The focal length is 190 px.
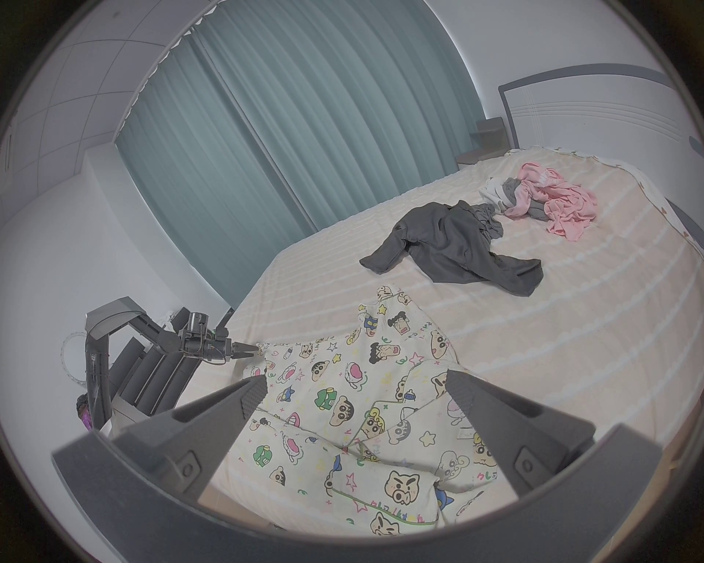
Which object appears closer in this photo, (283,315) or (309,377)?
(309,377)

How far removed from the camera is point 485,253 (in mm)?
311

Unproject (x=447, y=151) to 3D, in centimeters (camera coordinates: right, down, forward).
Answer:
(75.9, -103.3, 122.8)

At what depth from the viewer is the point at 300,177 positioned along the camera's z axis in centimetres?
137.9

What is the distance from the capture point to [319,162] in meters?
1.309

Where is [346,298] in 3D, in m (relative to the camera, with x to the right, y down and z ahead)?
(-0.015, 0.049, 0.570)

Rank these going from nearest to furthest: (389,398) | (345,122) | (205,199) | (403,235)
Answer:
(389,398) < (403,235) < (345,122) < (205,199)

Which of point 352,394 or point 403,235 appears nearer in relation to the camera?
point 352,394

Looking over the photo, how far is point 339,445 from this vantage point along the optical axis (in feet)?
0.800

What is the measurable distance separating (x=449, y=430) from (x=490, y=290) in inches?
10.89

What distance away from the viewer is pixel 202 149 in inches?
46.95

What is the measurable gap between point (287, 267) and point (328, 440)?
0.981 m

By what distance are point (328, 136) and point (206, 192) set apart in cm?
125.5

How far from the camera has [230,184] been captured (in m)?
1.406

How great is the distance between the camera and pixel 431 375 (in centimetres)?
25.5

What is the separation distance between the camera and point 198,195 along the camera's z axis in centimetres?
143.5

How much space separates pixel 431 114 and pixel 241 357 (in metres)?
1.821

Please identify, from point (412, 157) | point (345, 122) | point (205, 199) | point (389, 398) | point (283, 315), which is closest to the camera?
point (389, 398)

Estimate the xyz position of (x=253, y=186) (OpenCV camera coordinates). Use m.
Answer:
(-0.854, -0.825, 1.427)

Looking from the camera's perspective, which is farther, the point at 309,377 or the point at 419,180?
the point at 419,180

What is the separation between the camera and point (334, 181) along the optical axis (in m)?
1.393

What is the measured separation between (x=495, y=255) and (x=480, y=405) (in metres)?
0.400

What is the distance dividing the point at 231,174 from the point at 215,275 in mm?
1241
